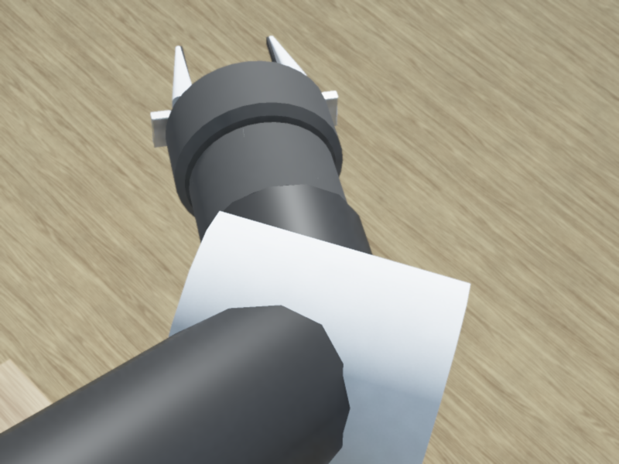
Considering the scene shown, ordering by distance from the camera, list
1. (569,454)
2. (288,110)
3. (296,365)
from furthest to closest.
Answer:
(569,454)
(288,110)
(296,365)

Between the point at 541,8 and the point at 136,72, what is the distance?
0.79m

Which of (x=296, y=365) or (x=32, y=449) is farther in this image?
(x=296, y=365)

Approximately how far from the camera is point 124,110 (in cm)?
236.5

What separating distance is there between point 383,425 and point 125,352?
1520 mm

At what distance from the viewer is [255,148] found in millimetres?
655

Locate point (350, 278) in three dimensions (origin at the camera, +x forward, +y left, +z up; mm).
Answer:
(575, -17, -19)

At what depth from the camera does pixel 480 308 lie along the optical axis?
218.8 cm

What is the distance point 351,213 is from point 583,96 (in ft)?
6.46

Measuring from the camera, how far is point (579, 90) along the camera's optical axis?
2.55m

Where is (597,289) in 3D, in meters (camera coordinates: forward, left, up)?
(2.244, -0.452, -0.090)

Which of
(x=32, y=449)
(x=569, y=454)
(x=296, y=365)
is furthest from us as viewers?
(x=569, y=454)

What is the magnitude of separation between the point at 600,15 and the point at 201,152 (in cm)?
214.2

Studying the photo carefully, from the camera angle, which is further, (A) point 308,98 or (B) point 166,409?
(A) point 308,98

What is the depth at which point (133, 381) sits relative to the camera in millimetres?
496

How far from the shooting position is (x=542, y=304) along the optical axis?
7.248 feet

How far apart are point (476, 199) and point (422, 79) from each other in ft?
0.94

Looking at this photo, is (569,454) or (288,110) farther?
(569,454)

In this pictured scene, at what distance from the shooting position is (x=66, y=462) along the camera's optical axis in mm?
446

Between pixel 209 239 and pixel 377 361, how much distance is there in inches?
3.34

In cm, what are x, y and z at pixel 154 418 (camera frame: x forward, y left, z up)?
(47.8, 5.2, -6.2)

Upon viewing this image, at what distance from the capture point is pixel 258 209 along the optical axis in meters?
0.62

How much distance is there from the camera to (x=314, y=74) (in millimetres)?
2484
